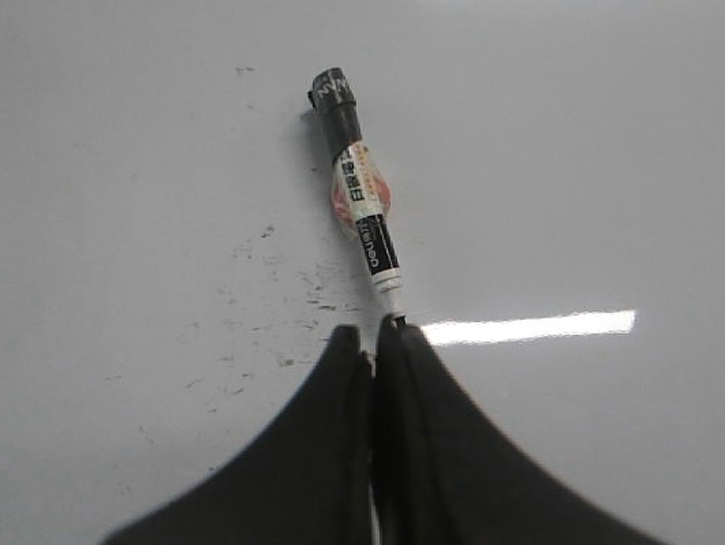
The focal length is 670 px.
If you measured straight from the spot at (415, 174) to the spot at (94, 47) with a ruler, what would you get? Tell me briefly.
About 18.9 centimeters, straight-line.
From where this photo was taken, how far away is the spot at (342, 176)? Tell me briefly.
33.1 centimeters, roughly.
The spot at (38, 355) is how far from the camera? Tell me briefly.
Its depth is about 34.1 centimeters.
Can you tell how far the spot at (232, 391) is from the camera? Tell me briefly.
Roughly 33.8 centimeters.
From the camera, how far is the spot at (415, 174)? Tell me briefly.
35.5 centimeters or so.
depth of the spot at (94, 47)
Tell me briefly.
I'd estimate 36.5 centimeters.
